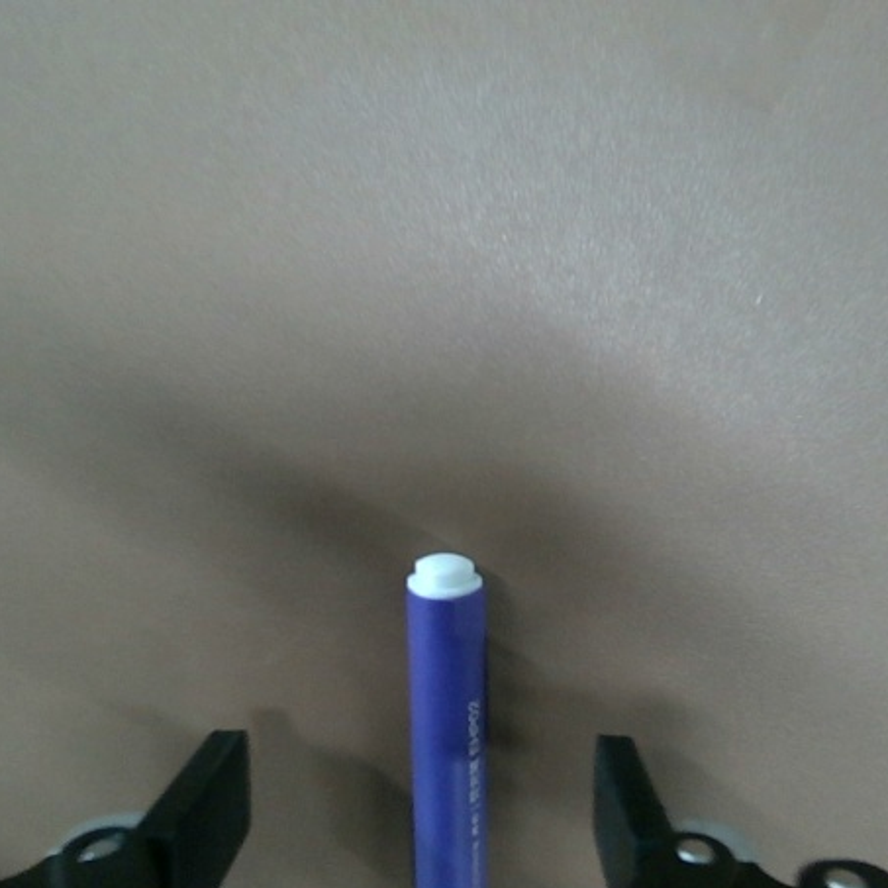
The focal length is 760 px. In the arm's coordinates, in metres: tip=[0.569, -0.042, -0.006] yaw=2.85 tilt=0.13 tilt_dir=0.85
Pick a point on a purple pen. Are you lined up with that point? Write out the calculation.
Purple pen: at (445, 753)
Spot straight below the gripper: (421, 766)
Error right in the picture ≈ 0.007 m
Error up in the picture ≈ 0.011 m
Picture right, in the arm's axes = (cos(yaw), sin(yaw)) = (cos(2.85), sin(2.85)) = (-0.958, 0.287)
Picture up, in the arm's axes = (-sin(yaw), cos(yaw)) = (-0.287, -0.958)
Move = error right × picture right + error up × picture up = 0.007 × (-0.958, 0.287) + 0.011 × (-0.287, -0.958) = (-0.010, -0.009) m
Goal = tip + move = (0.569, -0.042) + (-0.010, -0.009) = (0.559, -0.051) m
Length of the move = √((-0.010)² + (-0.009)²) = 0.013 m
Lined up (within 0.02 m)? 0.013 < 0.02, so yes
